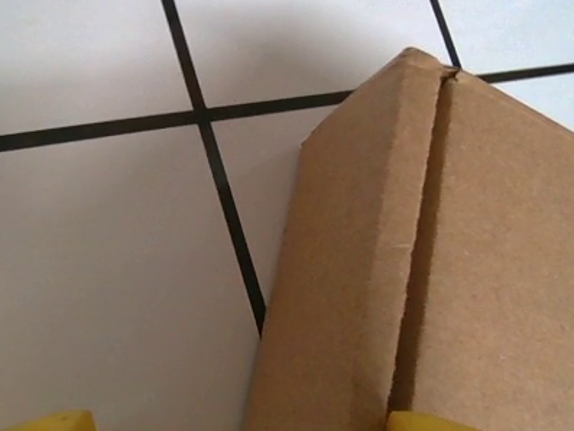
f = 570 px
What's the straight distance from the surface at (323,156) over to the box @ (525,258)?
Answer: 5.1 centimetres.
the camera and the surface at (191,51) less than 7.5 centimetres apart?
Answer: No.
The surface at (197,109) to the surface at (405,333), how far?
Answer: 8.3 centimetres.
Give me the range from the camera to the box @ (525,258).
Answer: 12.0 centimetres.
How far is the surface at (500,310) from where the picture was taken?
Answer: 11.2 centimetres.
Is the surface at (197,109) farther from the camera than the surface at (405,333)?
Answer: Yes.
